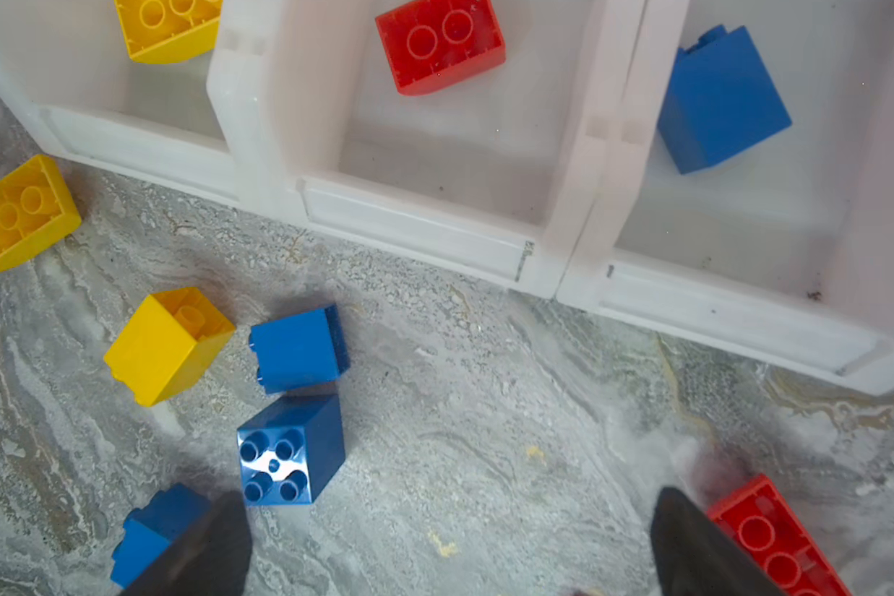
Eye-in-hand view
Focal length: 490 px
Question: If the red lego @ x=439, y=35 were mistakenly moved to exactly where the blue brick @ x=300, y=345 is, would it shift to the right or left?
Answer: left

Question: Seen from the camera, does reaching the blue lego @ x=290, y=441 from its left put the hand between the red lego @ x=439, y=35 and the blue lego @ x=290, y=441?
Answer: no

Question: If the gripper ignored the item closer to the image's top edge, which of the red lego @ x=439, y=35 or the blue brick @ x=300, y=345 would it pick?
Answer: the blue brick

